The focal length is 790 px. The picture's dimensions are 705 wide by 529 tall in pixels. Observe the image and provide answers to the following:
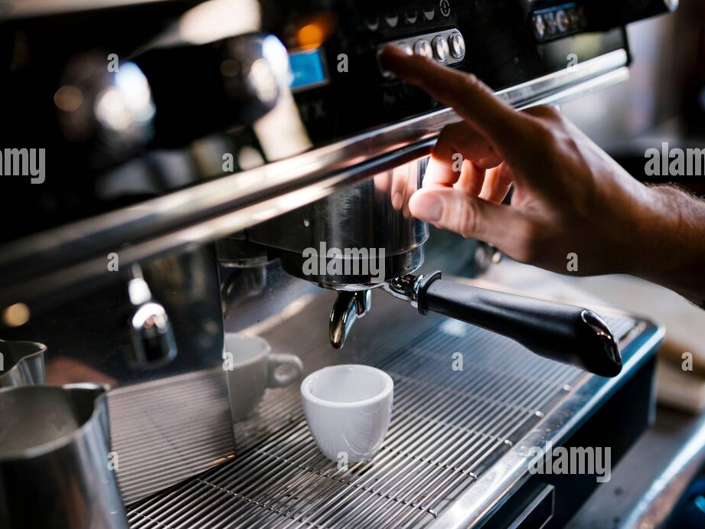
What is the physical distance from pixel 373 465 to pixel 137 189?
0.41 m

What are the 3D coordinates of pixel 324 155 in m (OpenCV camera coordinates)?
(-0.02, -0.07, 0.48)

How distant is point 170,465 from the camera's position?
68 centimetres

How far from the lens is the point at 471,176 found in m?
0.66

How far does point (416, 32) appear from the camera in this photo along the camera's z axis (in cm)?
54

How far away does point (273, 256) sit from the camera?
65 centimetres

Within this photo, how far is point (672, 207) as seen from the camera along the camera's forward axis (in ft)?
2.20

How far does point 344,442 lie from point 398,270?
169 mm

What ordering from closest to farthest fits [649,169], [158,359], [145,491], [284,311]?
1. [158,359]
2. [145,491]
3. [284,311]
4. [649,169]

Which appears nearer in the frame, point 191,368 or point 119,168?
point 119,168

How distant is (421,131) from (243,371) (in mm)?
304

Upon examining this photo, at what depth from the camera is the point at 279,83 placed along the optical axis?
45 centimetres

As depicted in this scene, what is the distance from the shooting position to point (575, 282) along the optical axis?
52.2 inches

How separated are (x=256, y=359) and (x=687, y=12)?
191cm

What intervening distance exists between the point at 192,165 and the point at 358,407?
326mm

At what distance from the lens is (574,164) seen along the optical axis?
22.4 inches

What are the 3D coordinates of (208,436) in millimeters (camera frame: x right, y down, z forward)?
(-129, 154, 701)

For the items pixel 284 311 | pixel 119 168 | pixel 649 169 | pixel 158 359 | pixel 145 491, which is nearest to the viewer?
pixel 119 168

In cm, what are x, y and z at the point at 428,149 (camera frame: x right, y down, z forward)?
(5, -8, 57)

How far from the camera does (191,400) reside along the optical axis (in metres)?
0.68

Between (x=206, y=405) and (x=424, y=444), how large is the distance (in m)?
0.21
